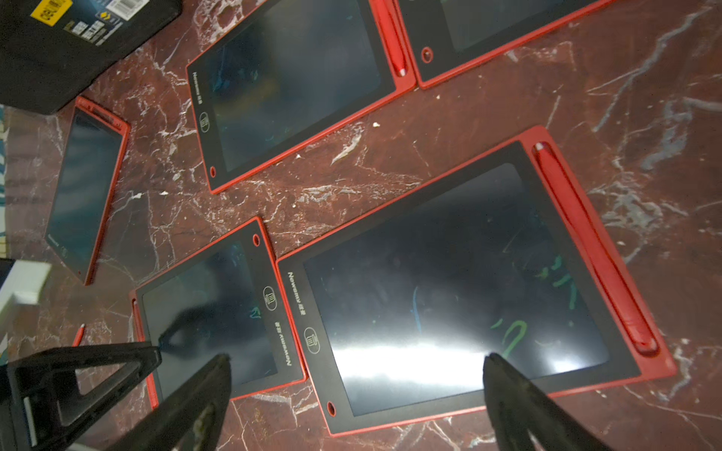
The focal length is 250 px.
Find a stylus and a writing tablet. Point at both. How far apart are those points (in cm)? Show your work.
Stylus: pixel (620, 296), depth ≈ 14.2 cm
Writing tablet: pixel (457, 276), depth ≈ 17.4 cm
Difference across the image ≈ 7.9 cm
Depth difference = 17.4 − 14.2 = 3.2 cm
Straight-line distance = √(difference across the image² + depth difference²) = √(7.9² + 3.2²) = 8.5 cm
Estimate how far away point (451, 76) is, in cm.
18.0
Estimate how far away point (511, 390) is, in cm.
7.8
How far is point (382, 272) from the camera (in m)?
0.19
